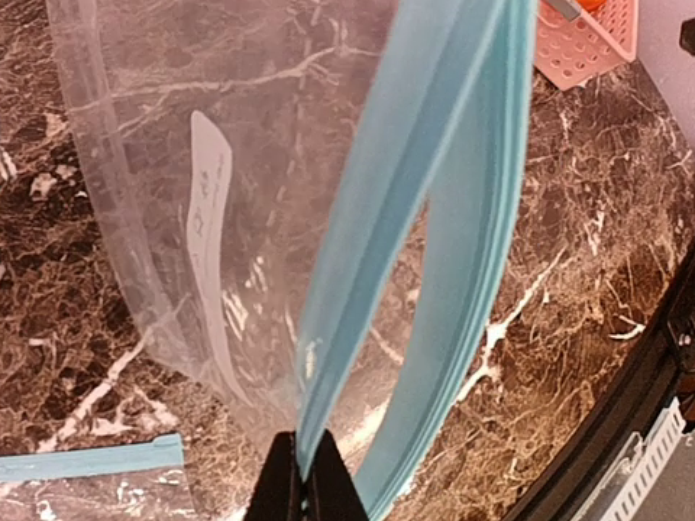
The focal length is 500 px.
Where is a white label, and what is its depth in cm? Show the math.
Position in the image: (210, 145)
Opposite edges: (202, 114), (222, 374)
Span in pixels = √((222 - 202)² + (374 - 114)²) = 261 px
Physical span ≈ 14.6 cm
Distance = focal length × physical span / span in pixels = 500 × 14.6 / 261 = 28.0 cm
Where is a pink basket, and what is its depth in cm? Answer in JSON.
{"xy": [581, 44], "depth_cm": 34.5}
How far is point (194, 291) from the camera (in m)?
0.25
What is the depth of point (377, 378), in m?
0.26
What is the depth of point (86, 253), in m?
0.24
